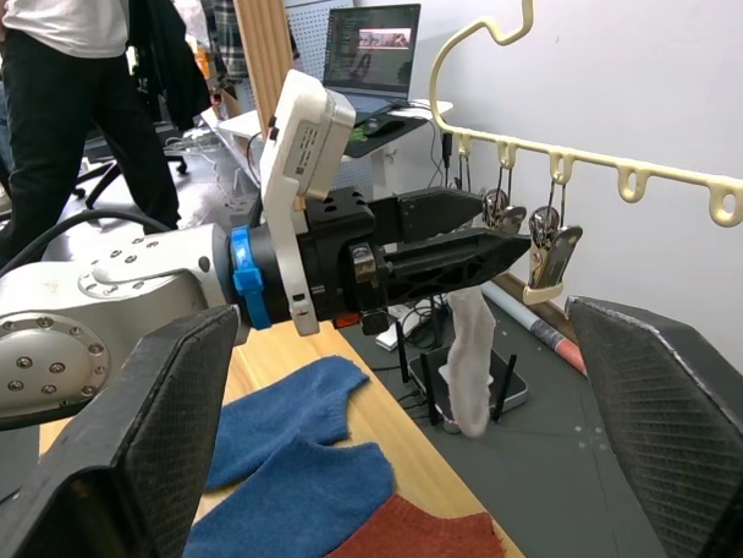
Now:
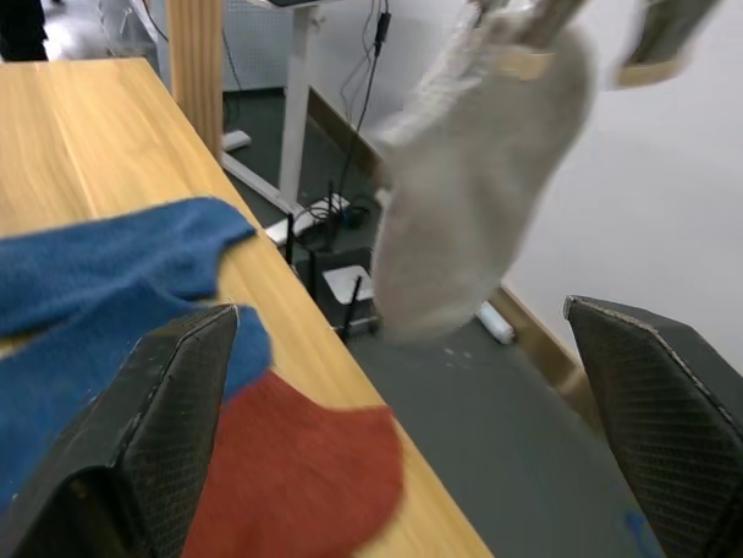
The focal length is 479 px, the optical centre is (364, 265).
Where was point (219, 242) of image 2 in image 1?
[344, 393]
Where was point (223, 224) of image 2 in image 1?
[344, 377]
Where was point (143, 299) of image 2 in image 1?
[301, 450]
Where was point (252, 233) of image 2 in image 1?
[366, 380]
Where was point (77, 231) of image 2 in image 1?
[248, 401]
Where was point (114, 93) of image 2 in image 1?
hidden
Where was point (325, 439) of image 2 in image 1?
[442, 543]
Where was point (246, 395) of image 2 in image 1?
[380, 514]
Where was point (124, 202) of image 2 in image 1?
[273, 370]
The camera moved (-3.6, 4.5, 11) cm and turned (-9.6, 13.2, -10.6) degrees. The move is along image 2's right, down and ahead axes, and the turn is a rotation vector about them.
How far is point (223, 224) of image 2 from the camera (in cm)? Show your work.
Match in image 1: (344, 377)
Lens distortion: small
Without the rotation = (344, 377) rotated by (9.6, -13.2, 10.6) degrees = (219, 282)
Shift in y = 282 - 224 = 58 px
Pixels from centre = 282 - 265 = 17 px
Depth = (focal length * move down - pixels from centre * move ahead) / shift = (479 * 4.5 - 17 * 11) / 58 = (2155.5 - 187) / 58 = 1968.5 / 58 = 33.9 cm
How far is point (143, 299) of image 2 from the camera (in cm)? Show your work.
Match in image 1: (301, 450)
Lens distortion: small
Without the rotation = (301, 450) rotated by (9.6, -13.2, 10.6) degrees = (162, 347)
Shift in y = 347 - 299 = 48 px
Pixels from centre = 347 - 265 = 82 px
Depth = (focal length * move down - pixels from centre * move ahead) / shift = (479 * 4.5 - 82 * 11) / 48 = (2155.5 - 902) / 48 = 1253.5 / 48 = 26.1 cm
